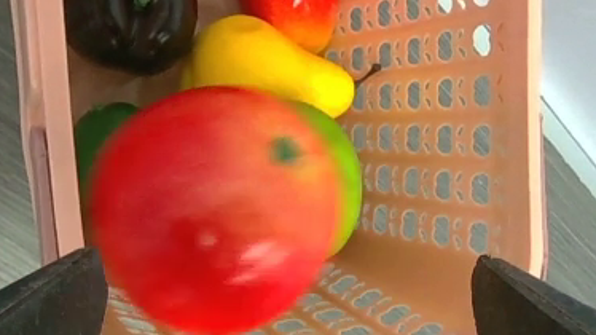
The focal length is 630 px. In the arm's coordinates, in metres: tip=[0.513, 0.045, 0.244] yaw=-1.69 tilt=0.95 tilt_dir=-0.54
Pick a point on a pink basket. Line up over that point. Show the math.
Pink basket: at (31, 48)
Spot straight below the gripper: (206, 241)
Error right in the image ≈ -0.050 m
Error up in the image ≈ 0.055 m
Image right, in the arm's axes = (cos(yaw), sin(yaw)) = (cos(-1.69), sin(-1.69)) = (-0.119, -0.993)
Image up, in the arm's axes = (-sin(yaw), cos(yaw)) = (0.993, -0.119)
Move = error right · image right + error up · image up = -0.050 · (-0.119, -0.993) + 0.055 · (0.993, -0.119) = (0.061, 0.043) m
Target = tip + move = (0.513, 0.045) + (0.061, 0.043) = (0.574, 0.088) m
Length of the move = √(0.061² + 0.043²) = 0.075 m
Lined up before the move (within 0.02 m)? 0.075 ≥ 0.02, so no
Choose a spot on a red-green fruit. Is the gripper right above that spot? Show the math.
Red-green fruit: at (217, 208)
Spot straight below the gripper: (206, 241)
Error right in the image ≈ 0.004 m
Error up in the image ≈ 0.011 m
Image right, in the arm's axes = (cos(yaw), sin(yaw)) = (cos(-1.69), sin(-1.69)) = (-0.119, -0.993)
Image up, in the arm's axes = (-sin(yaw), cos(yaw)) = (0.993, -0.119)
Move = error right · image right + error up · image up = 0.004 · (-0.119, -0.993) + 0.011 · (0.993, -0.119) = (0.010, -0.005) m
Target = tip + move = (0.513, 0.045) + (0.010, -0.005) = (0.523, 0.040) m
Length of the move = √(0.010² + (-0.005)²) = 0.011 m
Lined up (within 0.02 m)? 0.011 < 0.02, so yes
